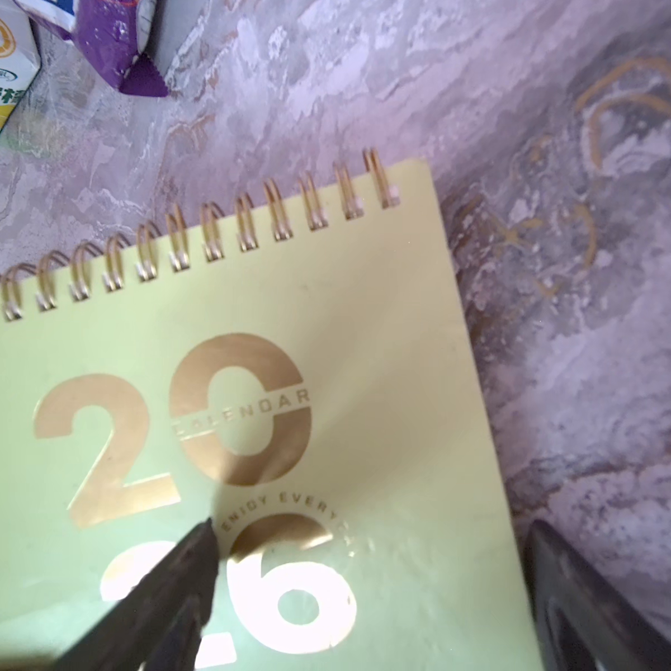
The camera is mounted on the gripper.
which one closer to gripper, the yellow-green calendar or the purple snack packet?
yellow-green calendar
